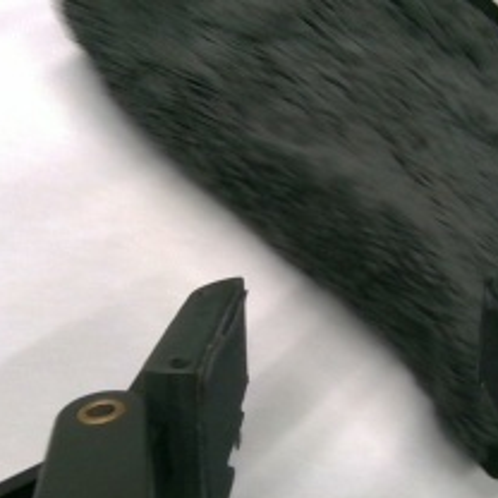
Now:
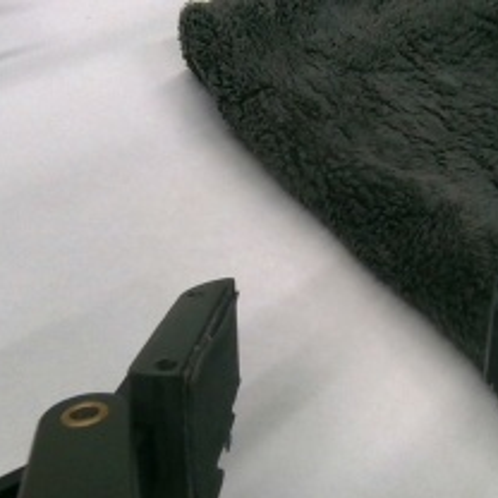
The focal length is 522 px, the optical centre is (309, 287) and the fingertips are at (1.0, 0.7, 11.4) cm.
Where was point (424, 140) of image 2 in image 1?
[325, 112]
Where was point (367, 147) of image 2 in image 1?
[262, 123]
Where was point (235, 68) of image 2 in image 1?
[112, 47]
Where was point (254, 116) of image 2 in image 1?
[141, 97]
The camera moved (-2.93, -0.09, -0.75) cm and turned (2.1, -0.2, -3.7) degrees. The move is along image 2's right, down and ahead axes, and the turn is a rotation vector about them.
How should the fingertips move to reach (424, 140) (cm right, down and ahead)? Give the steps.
Same point in image 1: (325, 112)
Lens distortion: small
Without the rotation = (325, 112) rotated by (-2.1, 0.2, 3.7) degrees = (337, 134)
Shift in x = 337 − 424 = -87 px
Pixels from centre = 337 − 309 = 28 px
Depth = (focal length × move right − pixels from centre × move ahead) / shift = (522 × (-2.93) − 28 × (-0.75)) / (-87) = (-1529.46 − (-21)) / (-87) = -1508.46 / (-87) = 17.3 cm
Right of the camera = (x − centre x) × depth / focal length = (424 − 309) × 17.3 / 522 = 3.8 cm
Down from the camera = (y − centre y) × depth / focal length = (140 − 287) × 17.3 / 522 = -4.9 cm
From the fingertips = (right, down, depth) − fingertips = (3.8, -4.9, 17.3) − (1.0, 0.7, 11.4) = (2.8, -5.6, 5.9) cm
Between the fingers? no
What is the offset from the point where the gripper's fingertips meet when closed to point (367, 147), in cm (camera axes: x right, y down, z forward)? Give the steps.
Same point in image 1: (262, 123)
Lens distortion: small
Without the rotation = (262, 123) rotated by (-2.1, 0.2, 3.7) degrees = (274, 141)
Shift in x = 274 − 367 = -93 px
Pixels from centre = 274 − 309 = -35 px
Depth = (focal length × move right − pixels from centre × move ahead) / shift = (522 × (-2.93) − (-35) × (-0.75)) / (-93) = (-1529.46 − 26.25) / (-93) = -1555.71 / (-93) = 16.7 cm
Right of the camera = (x − centre x) × depth / focal length = (367 − 309) × 16.7 / 522 = 1.9 cm
Down from the camera = (y − centre y) × depth / focal length = (147 − 287) × 16.7 / 522 = -4.5 cm
From the fingertips = (right, down, depth) − fingertips = (1.9, -4.5, 16.7) − (1.0, 0.7, 11.4) = (0.9, -5.2, 5.3) cm
Between the fingers? no
